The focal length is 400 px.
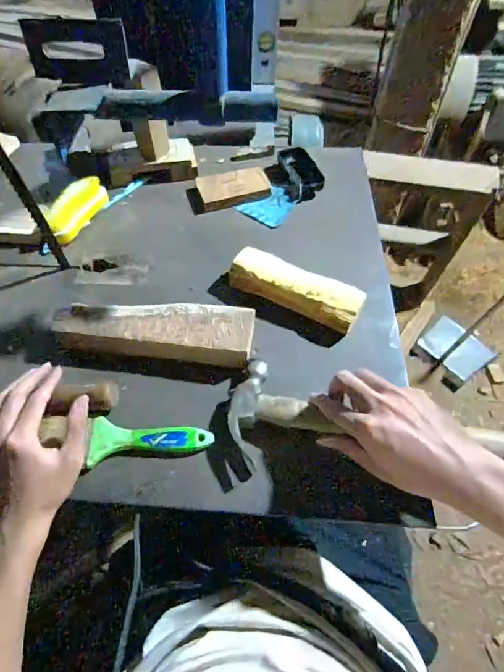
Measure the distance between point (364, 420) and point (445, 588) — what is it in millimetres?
984

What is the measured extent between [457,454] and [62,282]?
522mm

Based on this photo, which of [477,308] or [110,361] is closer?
[110,361]

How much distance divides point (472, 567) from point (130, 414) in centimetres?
104.7

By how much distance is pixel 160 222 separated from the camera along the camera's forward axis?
64.6cm

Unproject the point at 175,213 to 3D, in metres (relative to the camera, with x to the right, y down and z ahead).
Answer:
(-0.131, -0.202, 0.654)

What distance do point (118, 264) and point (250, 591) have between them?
18.12 inches

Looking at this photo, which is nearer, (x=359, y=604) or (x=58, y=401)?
(x=58, y=401)

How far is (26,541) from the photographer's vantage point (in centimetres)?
36.3

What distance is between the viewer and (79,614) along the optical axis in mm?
367

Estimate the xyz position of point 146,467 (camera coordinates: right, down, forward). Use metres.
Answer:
(-0.117, 0.142, 0.424)

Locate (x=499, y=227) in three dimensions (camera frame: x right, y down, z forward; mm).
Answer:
(958, -426, 1670)

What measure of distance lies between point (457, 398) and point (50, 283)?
49.35 inches

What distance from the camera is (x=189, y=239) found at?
0.62 m

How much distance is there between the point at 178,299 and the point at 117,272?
0.11 metres

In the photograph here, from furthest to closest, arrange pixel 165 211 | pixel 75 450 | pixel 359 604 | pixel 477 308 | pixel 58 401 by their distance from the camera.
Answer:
pixel 477 308
pixel 165 211
pixel 359 604
pixel 58 401
pixel 75 450

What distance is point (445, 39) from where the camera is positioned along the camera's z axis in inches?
39.55

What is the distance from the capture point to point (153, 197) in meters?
0.67

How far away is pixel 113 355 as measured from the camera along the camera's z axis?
472 millimetres

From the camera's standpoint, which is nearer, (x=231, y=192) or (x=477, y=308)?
(x=231, y=192)

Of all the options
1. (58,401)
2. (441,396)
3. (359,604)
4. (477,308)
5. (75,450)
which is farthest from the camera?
(477,308)

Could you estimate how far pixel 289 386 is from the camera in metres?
0.82

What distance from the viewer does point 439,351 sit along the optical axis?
1435 millimetres
